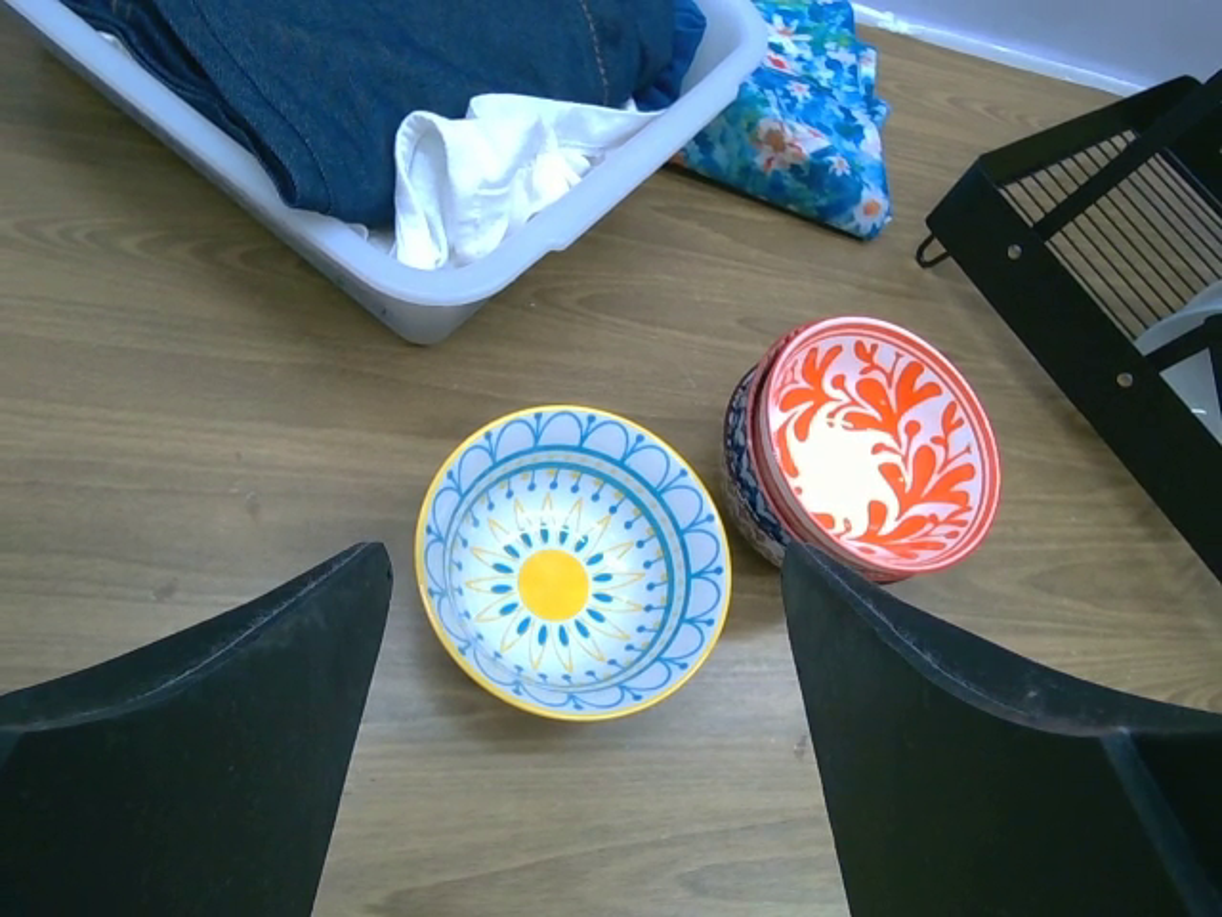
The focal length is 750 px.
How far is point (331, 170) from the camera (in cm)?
25.7
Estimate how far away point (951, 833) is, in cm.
7.6
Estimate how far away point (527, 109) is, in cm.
29.7
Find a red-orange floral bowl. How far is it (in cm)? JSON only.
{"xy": [879, 444], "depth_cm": 35.8}
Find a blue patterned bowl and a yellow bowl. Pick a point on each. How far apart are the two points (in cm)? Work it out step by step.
Blue patterned bowl: at (745, 459), depth: about 30.6 cm
Yellow bowl: at (573, 583), depth: about 32.0 cm
Gap in the image plane: about 8.9 cm
Depth gap = 32.0 - 30.6 = 1.4 cm
Straight-line distance = sqrt(gap in the image plane^2 + depth gap^2) = sqrt(8.9^2 + 1.4^2) = 9.0 cm
